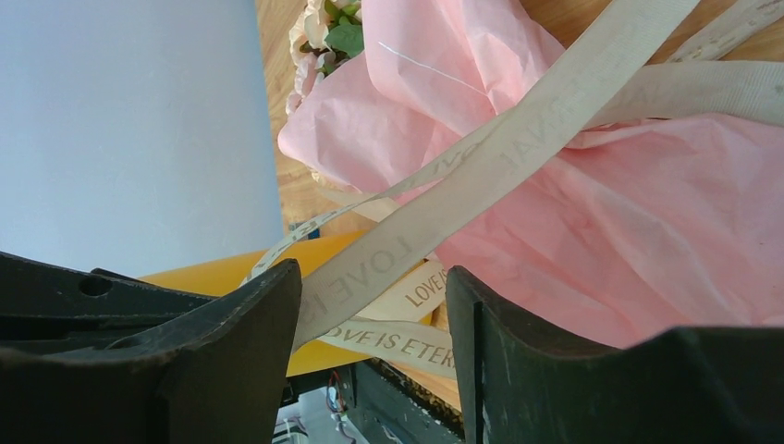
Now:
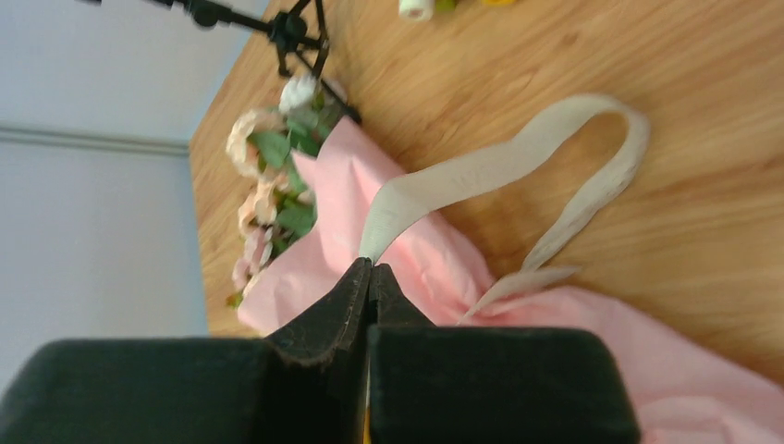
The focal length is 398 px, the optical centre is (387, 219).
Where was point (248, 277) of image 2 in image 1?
[296, 108]
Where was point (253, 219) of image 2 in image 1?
[305, 43]
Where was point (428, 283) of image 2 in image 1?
[496, 104]
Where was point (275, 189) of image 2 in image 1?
[328, 2]
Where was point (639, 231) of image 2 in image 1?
out of view
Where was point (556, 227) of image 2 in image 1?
[720, 18]
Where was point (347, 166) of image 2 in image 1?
out of view
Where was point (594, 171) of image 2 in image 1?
out of view
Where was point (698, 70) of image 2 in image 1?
out of view
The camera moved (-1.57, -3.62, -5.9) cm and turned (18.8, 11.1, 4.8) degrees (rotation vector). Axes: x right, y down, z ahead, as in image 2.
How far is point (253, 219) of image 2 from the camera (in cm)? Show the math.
Same point in image 1: (305, 43)
Lens distortion: small
Without the rotation = (305, 43) rotated by (-18.8, -11.1, -4.8) degrees = (221, 188)
Shift in x = 221 − 253 = -32 px
Pixels from centre = 221 − 387 = -166 px
Depth = (focal length × move right − pixels from centre × move ahead) / shift = (398 × (-1.57) − (-166) × (-5.9)) / (-32) = (-624.86 − 979.4) / (-32) = -1604.26 / (-32) = 50.1 cm
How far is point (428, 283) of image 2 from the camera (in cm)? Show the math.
Same point in image 1: (496, 104)
Lens distortion: small
Without the rotation = (496, 104) rotated by (-18.8, -11.1, -4.8) degrees = (409, 234)
Shift in y = 234 − 283 = -49 px
Pixels from centre = 234 − 219 = 15 px
Depth = (focal length × move down − pixels from centre × move ahead) / shift = (398 × (-3.62) − 15 × (-5.9)) / (-49) = (-1440.76 − (-88.5)) / (-49) = -1352.26 / (-49) = 27.6 cm
